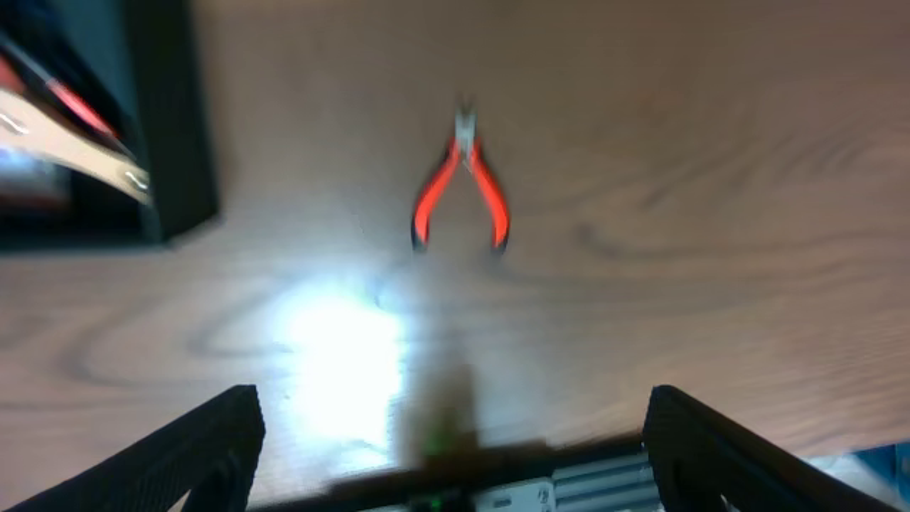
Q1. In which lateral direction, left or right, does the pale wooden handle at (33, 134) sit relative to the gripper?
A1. left

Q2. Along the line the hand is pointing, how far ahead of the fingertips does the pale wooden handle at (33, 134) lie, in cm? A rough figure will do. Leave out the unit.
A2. 20

